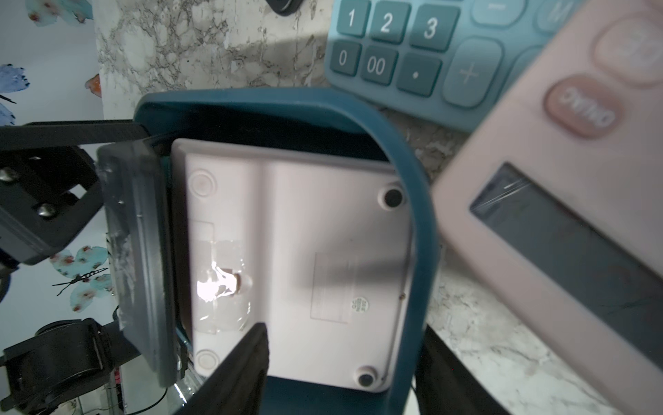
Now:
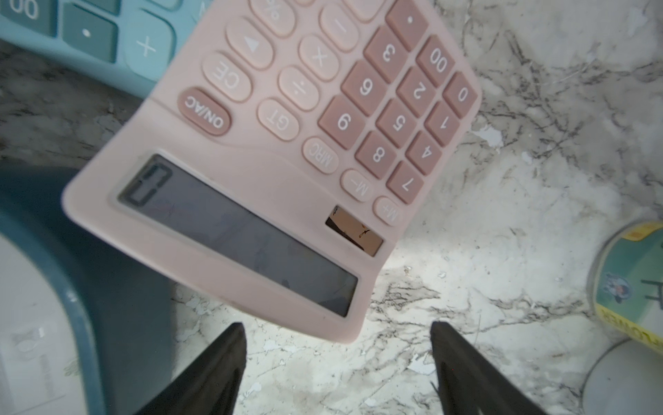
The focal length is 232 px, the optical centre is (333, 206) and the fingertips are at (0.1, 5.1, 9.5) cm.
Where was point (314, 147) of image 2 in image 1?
out of view
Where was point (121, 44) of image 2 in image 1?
[441, 77]
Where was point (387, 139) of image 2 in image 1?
out of view
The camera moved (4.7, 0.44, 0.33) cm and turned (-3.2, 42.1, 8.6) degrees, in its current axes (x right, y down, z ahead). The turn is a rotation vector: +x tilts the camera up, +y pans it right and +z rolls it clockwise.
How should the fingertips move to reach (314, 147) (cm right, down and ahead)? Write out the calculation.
Same point in image 1: out of view, so can't triangulate
Depth: about 8.8 cm
Right of the camera = (x - centre x) * depth / focal length = (314 - 333) * 8.8 / 232 = -0.7 cm
Down from the camera = (y - centre y) * depth / focal length = (147 - 206) * 8.8 / 232 = -2.2 cm
From the fingertips = (right, down, depth) - fingertips = (-0.7, -2.2, 8.8) - (0.1, 5.1, 9.5) = (-0.8, -7.3, -0.7) cm
Between the fingers? no
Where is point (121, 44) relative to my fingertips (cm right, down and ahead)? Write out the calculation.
Same point in image 1: (441, 77)
Lens distortion: small
Corrected for the turn = (441, 77) rotated by (3.2, -42.1, -8.6) degrees = (240, 61)
Shift in x = 240 - 121 = 119 px
Pixels from centre = 240 - 333 = -93 px
Depth = (focal length * move right - pixels from centre * move ahead) / shift = (232 * 4.7 - (-93) * 0.33) / 119 = (1090.4 - (-30.69)) / 119 = 1121.09 / 119 = 9.4 cm
Right of the camera: about -8.6 cm
Down from the camera: about -6.1 cm
From the fingertips = (right, down, depth) - fingertips = (-8.6, -6.1, 9.4) - (0.1, 5.1, 9.5) = (-8.7, -11.2, -0.1) cm
Between the fingers? no
